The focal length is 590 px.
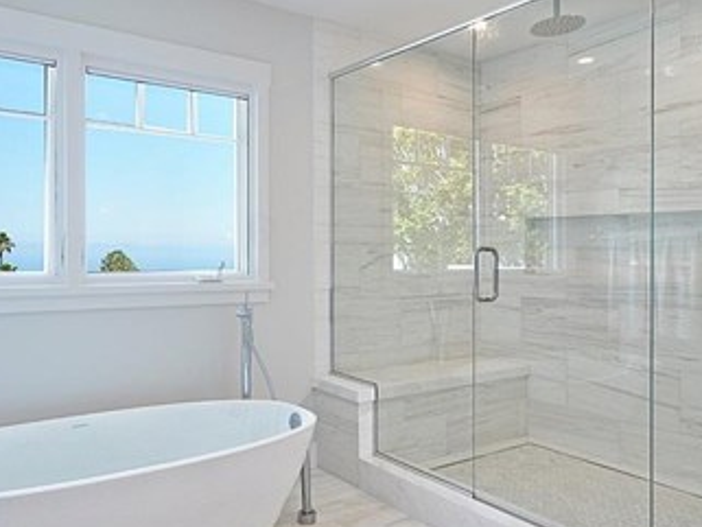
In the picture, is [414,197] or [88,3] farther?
[414,197]

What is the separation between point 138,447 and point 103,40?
6.07ft

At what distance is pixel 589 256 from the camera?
349 centimetres

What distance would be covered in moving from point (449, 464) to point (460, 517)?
46 cm

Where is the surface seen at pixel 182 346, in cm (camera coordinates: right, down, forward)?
(-86, 41, 293)

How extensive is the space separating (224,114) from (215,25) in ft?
1.50

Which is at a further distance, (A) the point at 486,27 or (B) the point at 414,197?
(B) the point at 414,197

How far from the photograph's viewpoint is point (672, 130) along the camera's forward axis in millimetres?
3026

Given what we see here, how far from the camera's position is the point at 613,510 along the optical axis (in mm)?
2721

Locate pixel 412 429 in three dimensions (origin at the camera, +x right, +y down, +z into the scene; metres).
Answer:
(0.31, 0.87, 3.18)

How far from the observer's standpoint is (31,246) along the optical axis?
2.56m

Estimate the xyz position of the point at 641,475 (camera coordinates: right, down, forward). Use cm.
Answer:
(148, 109, 321)

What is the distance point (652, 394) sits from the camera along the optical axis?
3.03 metres

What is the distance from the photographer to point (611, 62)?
3.24 meters

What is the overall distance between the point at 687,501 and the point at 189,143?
2.91m

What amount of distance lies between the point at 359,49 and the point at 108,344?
228 cm

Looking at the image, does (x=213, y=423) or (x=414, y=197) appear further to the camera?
(x=414, y=197)

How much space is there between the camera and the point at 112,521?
71.7 inches

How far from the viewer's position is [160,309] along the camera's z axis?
2.86m

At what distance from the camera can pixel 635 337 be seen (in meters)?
3.29

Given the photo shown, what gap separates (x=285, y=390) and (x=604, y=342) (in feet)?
5.85
